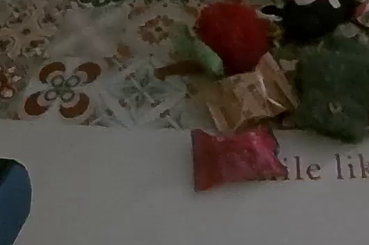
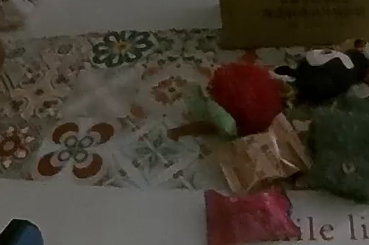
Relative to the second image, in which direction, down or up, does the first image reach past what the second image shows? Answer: down
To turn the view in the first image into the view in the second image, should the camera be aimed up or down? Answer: up
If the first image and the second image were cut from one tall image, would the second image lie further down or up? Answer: up
